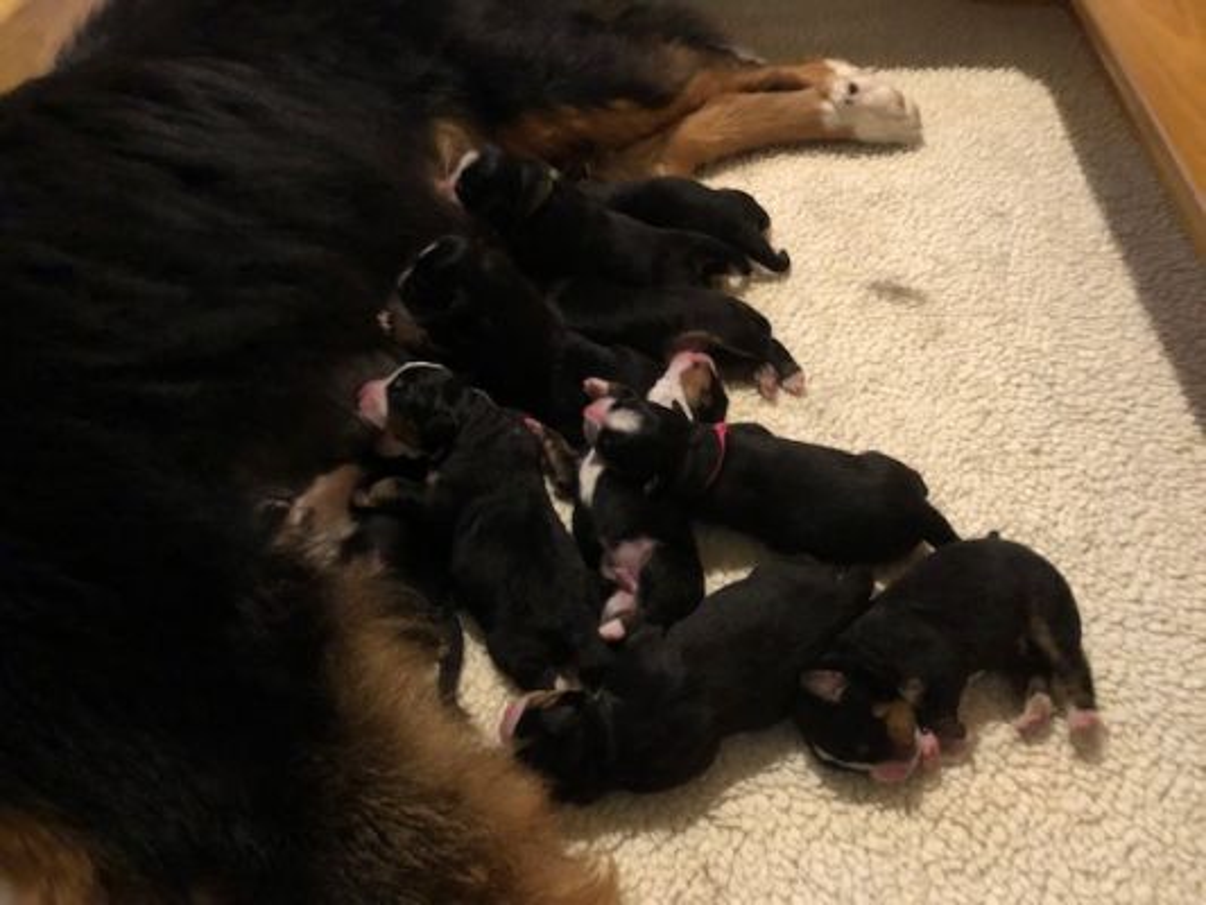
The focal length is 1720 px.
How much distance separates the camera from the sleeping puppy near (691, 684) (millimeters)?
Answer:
~875 millimeters.
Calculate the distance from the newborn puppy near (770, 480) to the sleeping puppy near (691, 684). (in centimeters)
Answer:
~14.4 centimeters.
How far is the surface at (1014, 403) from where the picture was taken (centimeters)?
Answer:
~106.7 centimeters.
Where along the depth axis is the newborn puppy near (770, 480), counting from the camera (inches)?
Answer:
~37.9 inches.
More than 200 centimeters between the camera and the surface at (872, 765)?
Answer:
No.
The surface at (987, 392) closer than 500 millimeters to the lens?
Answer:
No.
